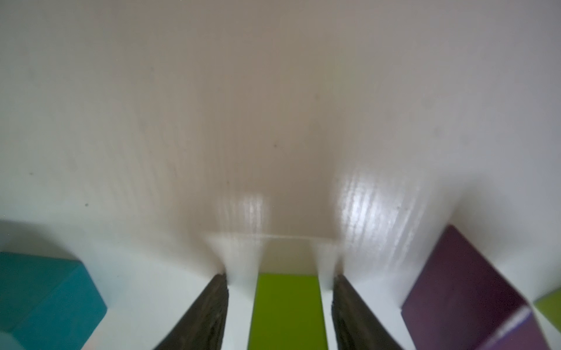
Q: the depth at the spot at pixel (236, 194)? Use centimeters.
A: 7.3 cm
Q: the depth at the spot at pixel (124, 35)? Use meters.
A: 0.051 m
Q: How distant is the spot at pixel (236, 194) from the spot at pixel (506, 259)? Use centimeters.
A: 11.6 cm
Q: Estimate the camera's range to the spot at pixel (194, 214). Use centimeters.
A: 7.8 cm
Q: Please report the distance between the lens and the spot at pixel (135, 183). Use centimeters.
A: 7.2 cm
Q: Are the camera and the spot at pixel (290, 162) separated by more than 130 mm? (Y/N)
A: N
